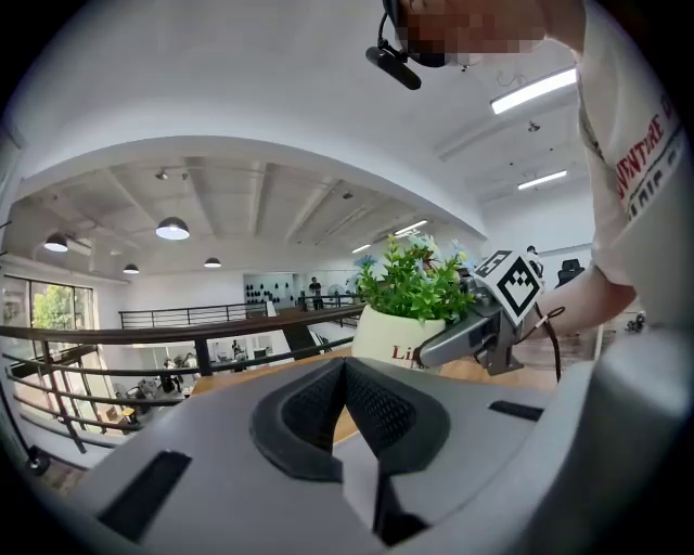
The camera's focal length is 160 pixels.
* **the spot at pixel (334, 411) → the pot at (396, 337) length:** 0.09m
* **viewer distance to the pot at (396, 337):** 0.15m
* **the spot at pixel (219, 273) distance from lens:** 4.94m
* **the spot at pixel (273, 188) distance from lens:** 3.35m
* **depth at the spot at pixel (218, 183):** 2.70m
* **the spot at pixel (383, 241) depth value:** 5.58m
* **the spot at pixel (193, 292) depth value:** 4.40m
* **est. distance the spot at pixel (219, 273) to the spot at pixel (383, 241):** 5.90m
